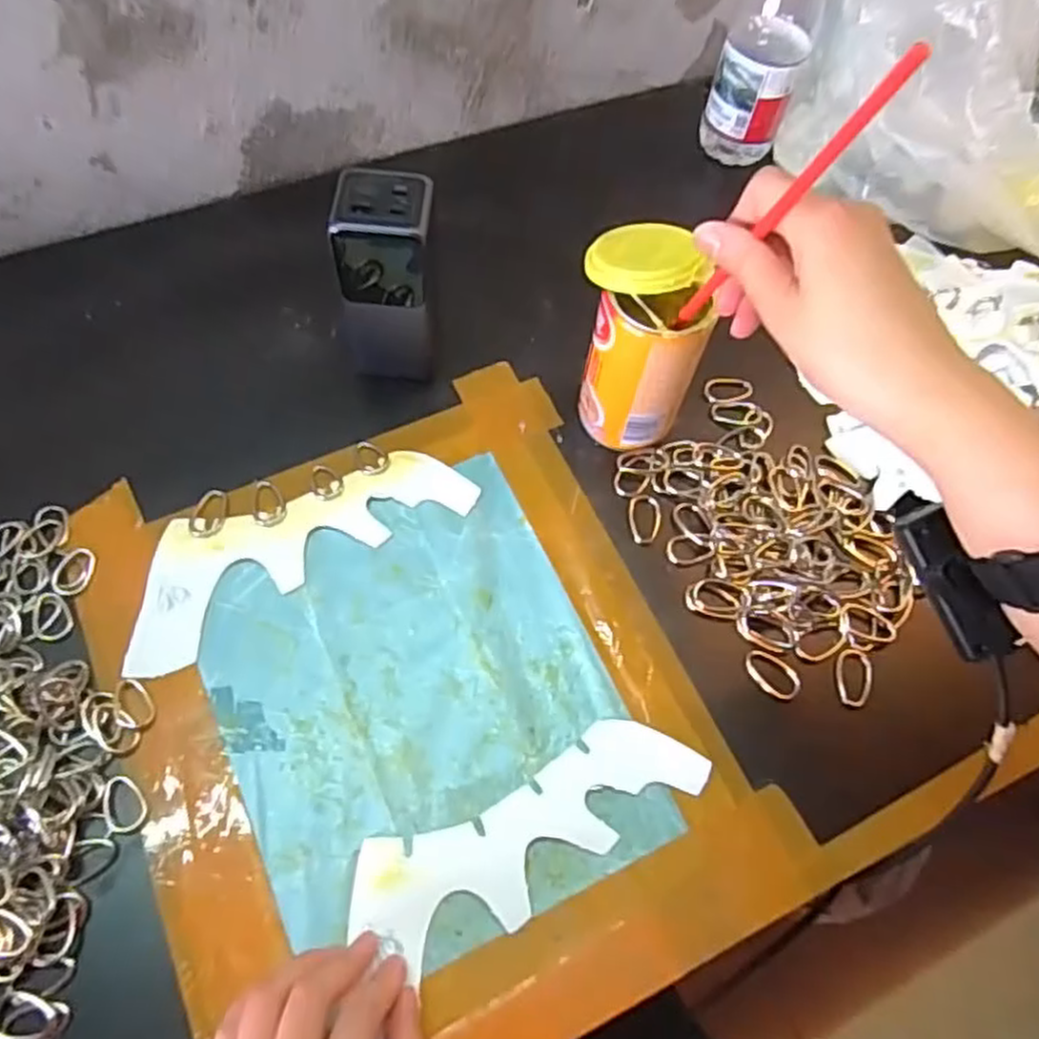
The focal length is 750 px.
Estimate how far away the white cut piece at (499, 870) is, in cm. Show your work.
Endpoints: (346, 940), (686, 746)
True span ≈ 20.1 cm
Apparent span = sqrt((686 - 346)^2 + (940 - 746)^2) = 391 px
Distance = focal length * true span / apparent span = 750 * 20.1 / 391 = 38.6 cm
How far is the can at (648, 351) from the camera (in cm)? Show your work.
Endpoints: (653, 223), (643, 448)
True span ≈ 13.6 cm
Apparent span = sqrt((653 - 643)^2 + (448 - 223)^2) = 225 px
Distance = focal length * true span / apparent span = 750 * 13.6 / 225 = 45.3 cm
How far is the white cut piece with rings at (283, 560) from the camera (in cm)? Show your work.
Endpoints: (122, 676), (474, 484)
True span ≈ 24.3 cm
Apparent span = sqrt((474 - 122)^2 + (676 - 484)^2) = 401 px
Distance = focal length * true span / apparent span = 750 * 24.3 / 401 = 45.4 cm
